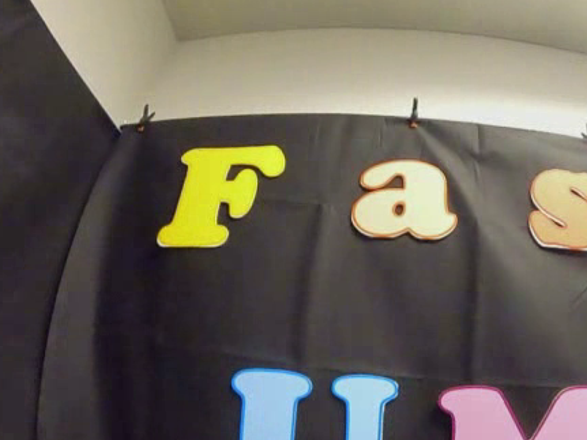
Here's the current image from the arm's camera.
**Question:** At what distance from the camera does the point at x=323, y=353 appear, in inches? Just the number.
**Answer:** 32

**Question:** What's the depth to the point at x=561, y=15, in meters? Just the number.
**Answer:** 1.55

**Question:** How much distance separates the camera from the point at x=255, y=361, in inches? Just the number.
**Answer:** 32

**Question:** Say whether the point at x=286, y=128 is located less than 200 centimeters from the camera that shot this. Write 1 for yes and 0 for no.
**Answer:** 1

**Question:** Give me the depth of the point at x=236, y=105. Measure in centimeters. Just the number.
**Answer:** 171

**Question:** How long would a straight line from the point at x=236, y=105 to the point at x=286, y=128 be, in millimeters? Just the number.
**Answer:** 670

